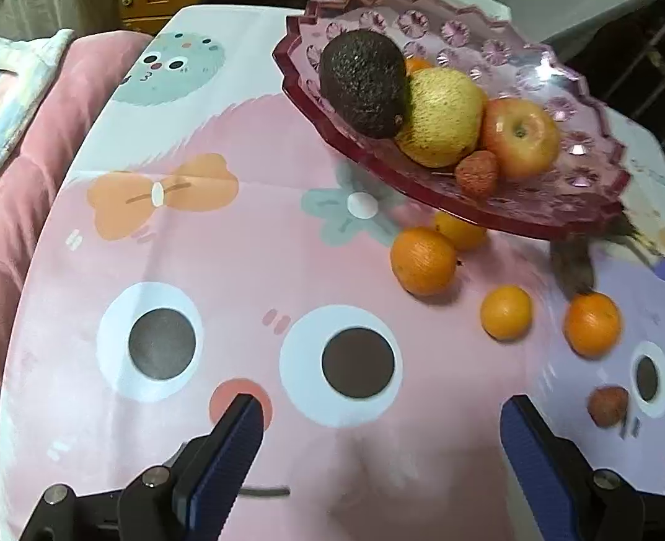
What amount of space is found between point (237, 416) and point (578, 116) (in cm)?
34.9

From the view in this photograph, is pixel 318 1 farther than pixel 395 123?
Yes

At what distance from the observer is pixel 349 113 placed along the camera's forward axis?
21.6 centimetres

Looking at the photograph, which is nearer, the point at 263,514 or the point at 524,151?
the point at 263,514

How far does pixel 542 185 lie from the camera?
0.845ft

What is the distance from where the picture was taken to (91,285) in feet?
0.677

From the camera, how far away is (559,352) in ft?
0.747

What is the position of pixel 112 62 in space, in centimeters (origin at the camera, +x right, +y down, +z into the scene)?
(-36.4, -33.9, 47.6)

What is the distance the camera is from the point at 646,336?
246 mm

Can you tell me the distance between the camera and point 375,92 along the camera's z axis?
206mm

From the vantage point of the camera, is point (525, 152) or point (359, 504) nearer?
point (359, 504)

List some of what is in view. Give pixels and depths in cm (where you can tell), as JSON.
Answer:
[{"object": "dark avocado", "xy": [364, 83], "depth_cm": 20.4}, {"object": "red apple", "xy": [522, 137], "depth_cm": 23.1}, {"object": "cartoon-face cloth", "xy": [318, 502], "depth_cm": 17.4}, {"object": "small red lychee", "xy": [477, 173], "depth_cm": 22.8}, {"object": "pink quilted bed", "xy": [5, 228]}, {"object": "yellow pear", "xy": [445, 117], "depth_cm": 22.0}]

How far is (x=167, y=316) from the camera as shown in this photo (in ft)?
0.674

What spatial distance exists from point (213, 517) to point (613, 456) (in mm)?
275

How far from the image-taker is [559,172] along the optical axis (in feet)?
0.856

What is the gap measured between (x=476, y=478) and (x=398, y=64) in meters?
0.254

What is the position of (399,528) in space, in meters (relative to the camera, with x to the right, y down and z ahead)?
(0.033, 0.139, 0.171)

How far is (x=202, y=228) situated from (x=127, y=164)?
0.088 meters
